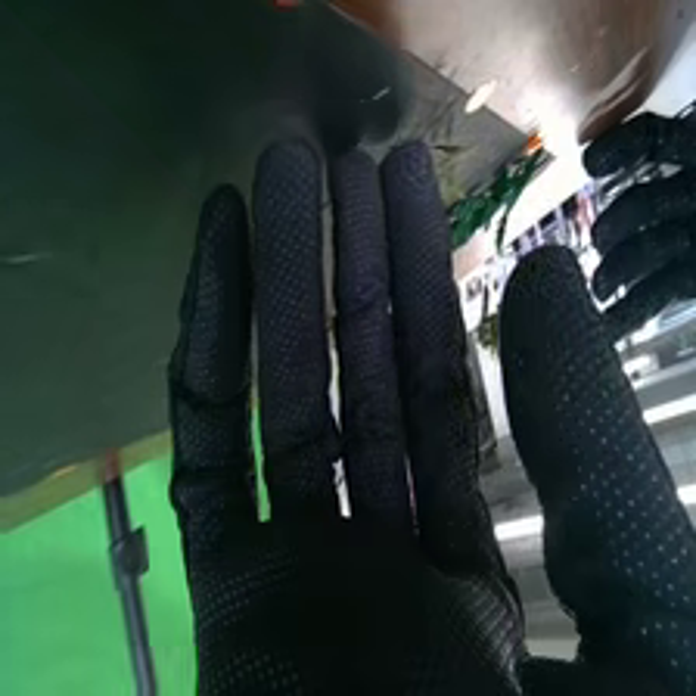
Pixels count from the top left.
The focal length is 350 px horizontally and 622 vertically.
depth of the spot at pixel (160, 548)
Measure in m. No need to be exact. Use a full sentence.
Measured from the camera, the spot at pixel (160, 548) is 1.12m away.
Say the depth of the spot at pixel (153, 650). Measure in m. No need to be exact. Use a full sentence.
The spot at pixel (153, 650) sits 1.06m from the camera.
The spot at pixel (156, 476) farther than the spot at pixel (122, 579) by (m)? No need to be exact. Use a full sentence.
How much farther the spot at pixel (156, 476) is than the spot at pixel (122, 579) from the camera: 0.77m.
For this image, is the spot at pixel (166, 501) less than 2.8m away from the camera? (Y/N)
Y
